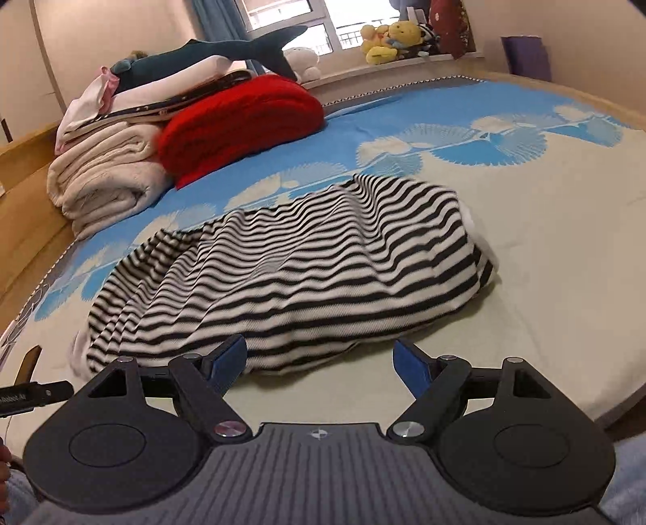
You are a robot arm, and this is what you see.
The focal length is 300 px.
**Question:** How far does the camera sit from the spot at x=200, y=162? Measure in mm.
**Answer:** 946

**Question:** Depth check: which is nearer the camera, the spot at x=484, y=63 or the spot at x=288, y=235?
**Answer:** spot at x=288, y=235

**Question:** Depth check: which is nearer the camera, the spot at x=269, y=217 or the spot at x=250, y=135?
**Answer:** spot at x=269, y=217

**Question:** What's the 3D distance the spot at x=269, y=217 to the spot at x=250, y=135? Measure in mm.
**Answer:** 633

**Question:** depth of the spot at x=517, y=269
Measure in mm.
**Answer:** 248

